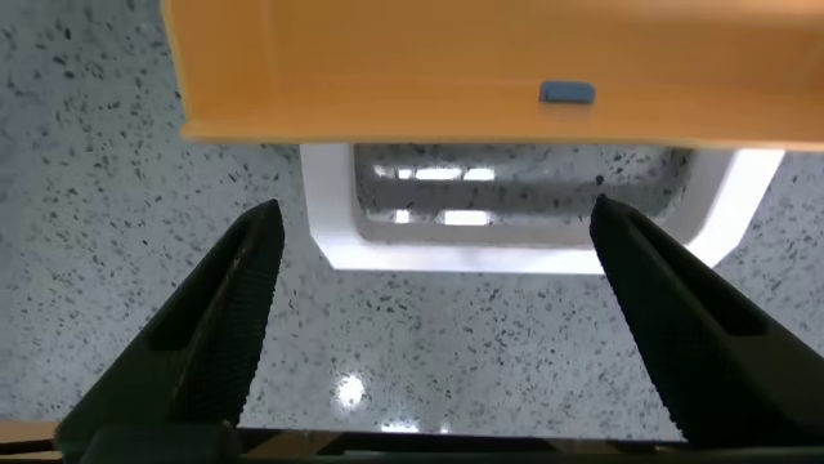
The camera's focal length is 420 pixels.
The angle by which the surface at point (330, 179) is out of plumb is 86 deg.
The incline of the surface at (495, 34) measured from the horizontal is 5 deg.
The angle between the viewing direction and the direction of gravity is 28 deg.
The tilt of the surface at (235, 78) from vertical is 2 deg.
